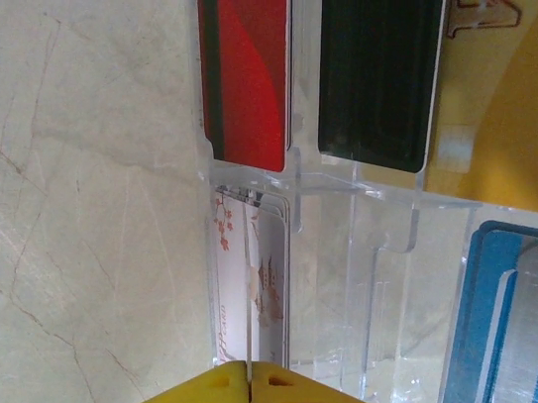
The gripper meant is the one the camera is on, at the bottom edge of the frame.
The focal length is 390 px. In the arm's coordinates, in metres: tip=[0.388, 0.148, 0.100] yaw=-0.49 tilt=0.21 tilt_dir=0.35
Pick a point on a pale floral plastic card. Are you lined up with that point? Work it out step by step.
Pale floral plastic card: pixel (254, 287)
Where the gripper would land: (226, 282)
Gap right in the image ≈ 0.008 m
Gap up in the image ≈ 0.004 m
Image right, in the arm's axes = (cos(yaw), sin(yaw)) = (cos(-0.49), sin(-0.49)) = (0.882, -0.471)
Image up, in the arm's axes = (-sin(yaw), cos(yaw)) = (0.471, 0.882)
Move = gap right × image right + gap up × image up = 0.008 × (0.882, -0.471) + 0.004 × (0.471, 0.882) = (0.009, 0.000) m
New position = tip + move = (0.388, 0.148) + (0.009, 0.000) = (0.397, 0.148) m
Length of the move = √(0.009² + 0.000²) = 0.009 m
Lined up (within 0.02 m)? 0.009 < 0.02, so yes
